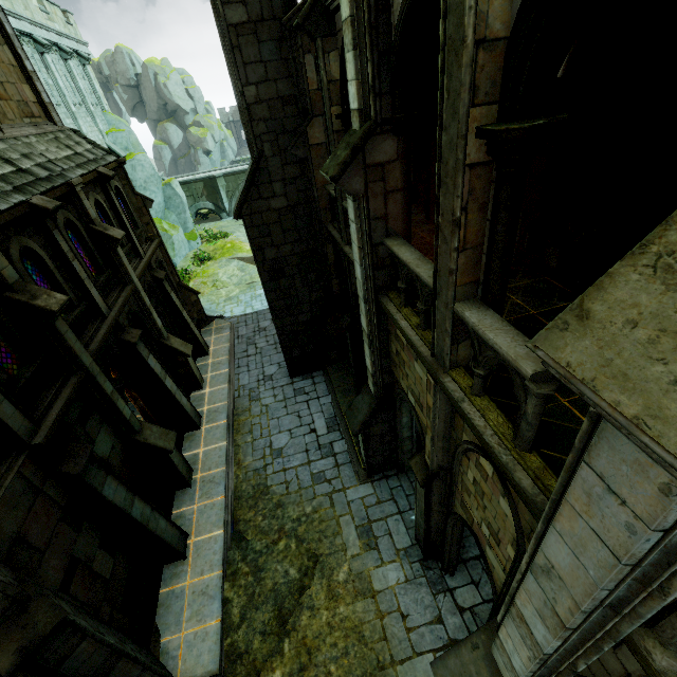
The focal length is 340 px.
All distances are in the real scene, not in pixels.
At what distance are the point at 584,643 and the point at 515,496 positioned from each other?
1491mm

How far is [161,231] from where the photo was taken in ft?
86.1

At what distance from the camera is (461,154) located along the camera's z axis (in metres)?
3.46

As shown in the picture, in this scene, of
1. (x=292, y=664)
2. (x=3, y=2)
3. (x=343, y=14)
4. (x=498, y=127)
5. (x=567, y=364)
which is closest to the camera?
(x=567, y=364)

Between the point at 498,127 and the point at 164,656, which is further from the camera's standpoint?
the point at 164,656

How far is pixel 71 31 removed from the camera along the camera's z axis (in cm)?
2261

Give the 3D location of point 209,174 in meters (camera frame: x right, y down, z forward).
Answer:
(-13.93, -17.83, 36.69)

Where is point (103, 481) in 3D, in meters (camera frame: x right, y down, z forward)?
(-5.42, 3.30, 7.79)

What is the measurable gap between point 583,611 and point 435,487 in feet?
14.6

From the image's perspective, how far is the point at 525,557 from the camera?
12.0 ft

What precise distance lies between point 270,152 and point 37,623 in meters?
11.8

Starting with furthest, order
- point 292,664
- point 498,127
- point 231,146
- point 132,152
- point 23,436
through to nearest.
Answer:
point 231,146 → point 132,152 → point 292,664 → point 23,436 → point 498,127

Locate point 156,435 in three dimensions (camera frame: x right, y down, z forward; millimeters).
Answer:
(-5605, 2973, 10398)

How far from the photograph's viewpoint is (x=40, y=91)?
1222 centimetres

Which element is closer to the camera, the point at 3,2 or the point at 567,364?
the point at 567,364

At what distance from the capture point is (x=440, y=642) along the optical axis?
7.81 metres

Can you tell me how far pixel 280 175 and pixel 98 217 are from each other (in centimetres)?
674

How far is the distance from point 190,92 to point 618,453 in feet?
250

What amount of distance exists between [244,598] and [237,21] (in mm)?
15083

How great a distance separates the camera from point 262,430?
44.6ft

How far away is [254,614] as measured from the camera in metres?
8.65

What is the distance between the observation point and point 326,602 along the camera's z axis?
8734 mm

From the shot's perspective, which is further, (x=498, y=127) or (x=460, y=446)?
(x=460, y=446)
